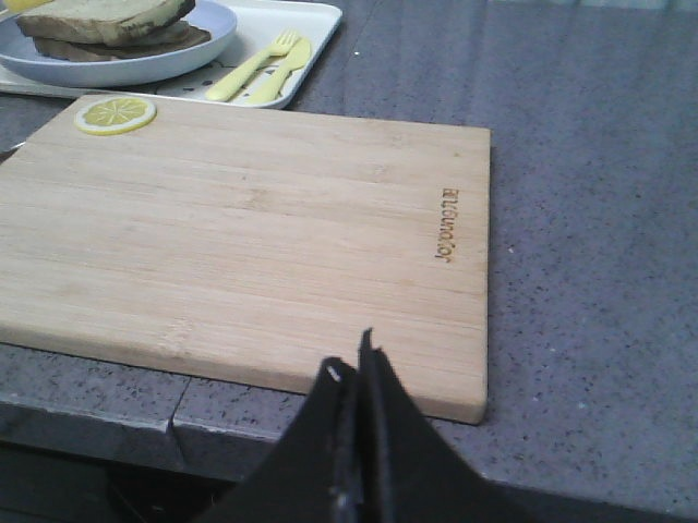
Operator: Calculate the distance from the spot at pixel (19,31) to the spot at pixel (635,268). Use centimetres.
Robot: Estimated: 57.5 centimetres.
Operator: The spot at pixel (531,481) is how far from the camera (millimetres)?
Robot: Somewhere near 218 millimetres.
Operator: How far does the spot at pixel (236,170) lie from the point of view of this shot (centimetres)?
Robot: Roughly 36.0 centimetres from the viewpoint.
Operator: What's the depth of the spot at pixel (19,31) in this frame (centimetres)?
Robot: Its depth is about 52.6 centimetres.
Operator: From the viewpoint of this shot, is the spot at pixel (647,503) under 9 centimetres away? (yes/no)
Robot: No
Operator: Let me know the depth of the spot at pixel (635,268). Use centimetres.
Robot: About 31.1 centimetres.
